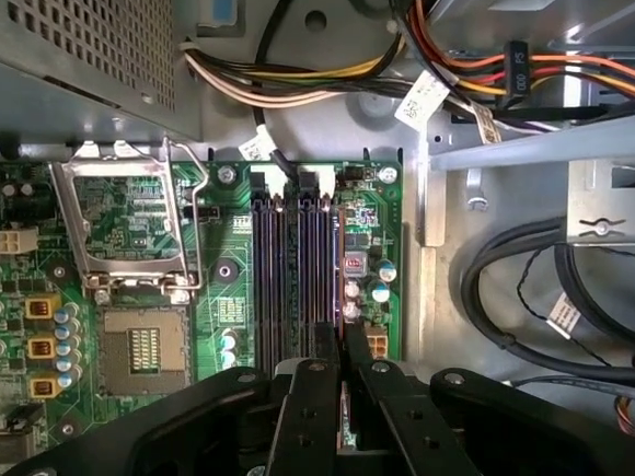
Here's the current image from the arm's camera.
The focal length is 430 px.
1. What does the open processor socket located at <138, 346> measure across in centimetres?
4.0
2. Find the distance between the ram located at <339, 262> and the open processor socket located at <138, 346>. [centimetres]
10.0
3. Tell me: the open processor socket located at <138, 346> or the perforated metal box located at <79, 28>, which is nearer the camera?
perforated metal box
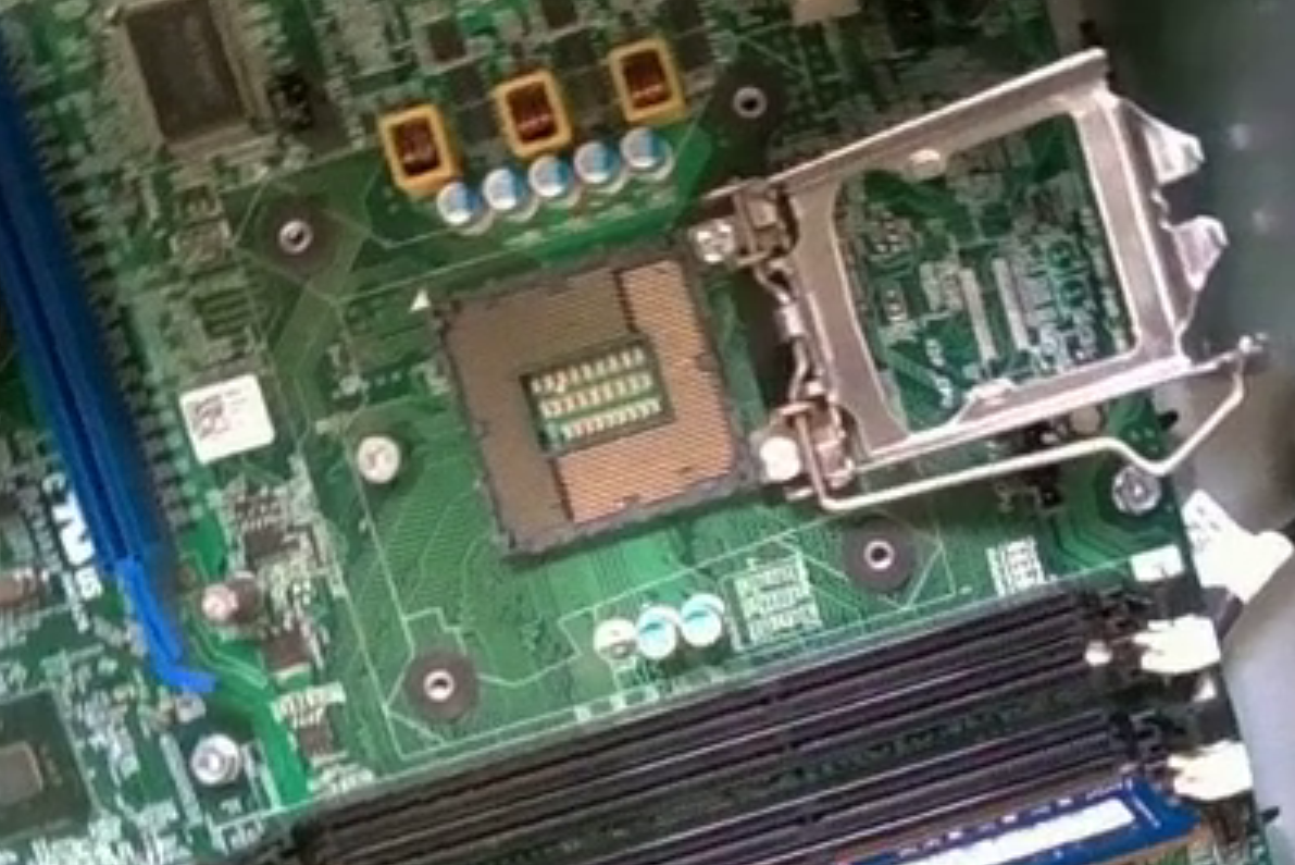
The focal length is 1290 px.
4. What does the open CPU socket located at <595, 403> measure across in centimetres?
3.9
